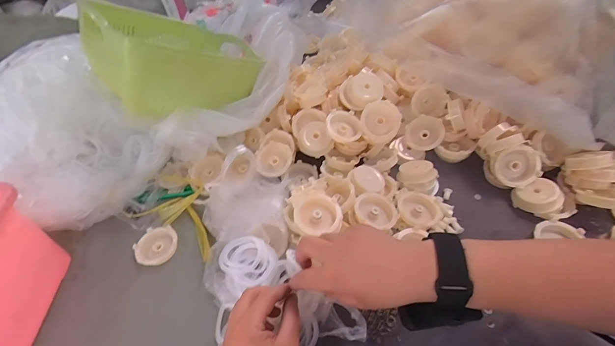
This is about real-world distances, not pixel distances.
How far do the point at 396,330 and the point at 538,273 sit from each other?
158 millimetres

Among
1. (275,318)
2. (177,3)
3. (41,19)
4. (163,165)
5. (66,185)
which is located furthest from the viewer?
(177,3)

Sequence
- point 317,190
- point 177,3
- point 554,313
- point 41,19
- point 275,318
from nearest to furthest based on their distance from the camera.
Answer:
point 554,313
point 275,318
point 317,190
point 41,19
point 177,3

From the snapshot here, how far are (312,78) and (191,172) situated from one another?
0.259 metres

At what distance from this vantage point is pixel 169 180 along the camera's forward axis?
0.509 meters

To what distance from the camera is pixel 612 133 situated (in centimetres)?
42.9

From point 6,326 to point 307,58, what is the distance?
2.166ft

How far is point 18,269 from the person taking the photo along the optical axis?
1.223ft

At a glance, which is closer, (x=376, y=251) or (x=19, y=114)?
(x=376, y=251)

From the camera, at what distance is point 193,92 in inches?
21.42

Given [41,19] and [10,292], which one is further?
[41,19]

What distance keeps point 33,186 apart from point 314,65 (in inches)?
22.01

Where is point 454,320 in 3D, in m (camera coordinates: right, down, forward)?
(0.130, 0.131, 0.269)

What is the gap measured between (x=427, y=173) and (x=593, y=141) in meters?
0.244

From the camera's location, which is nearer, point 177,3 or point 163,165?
point 163,165

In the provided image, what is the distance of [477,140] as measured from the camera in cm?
47.4

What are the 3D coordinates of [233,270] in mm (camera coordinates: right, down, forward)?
(-92, 121, 378)

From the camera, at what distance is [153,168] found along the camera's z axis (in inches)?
20.18

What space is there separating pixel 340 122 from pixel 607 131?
0.378 m

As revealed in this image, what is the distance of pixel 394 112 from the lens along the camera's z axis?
0.454 meters

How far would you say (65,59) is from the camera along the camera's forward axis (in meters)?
0.488

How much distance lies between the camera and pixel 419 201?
430mm

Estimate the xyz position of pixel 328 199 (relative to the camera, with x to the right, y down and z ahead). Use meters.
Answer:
(0.027, 0.034, 0.390)
